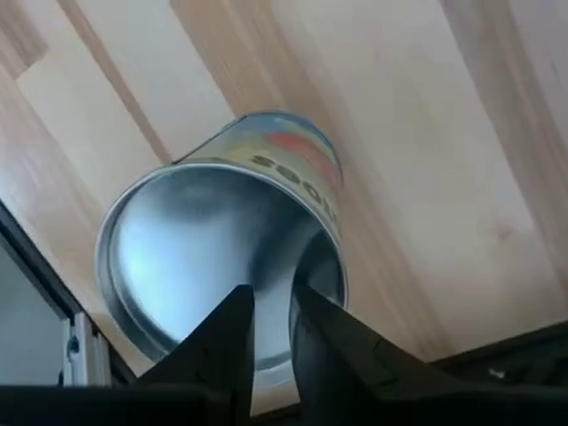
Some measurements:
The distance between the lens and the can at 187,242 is 11.5 centimetres.
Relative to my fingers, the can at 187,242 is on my left.
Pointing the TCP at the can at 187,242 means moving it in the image up.
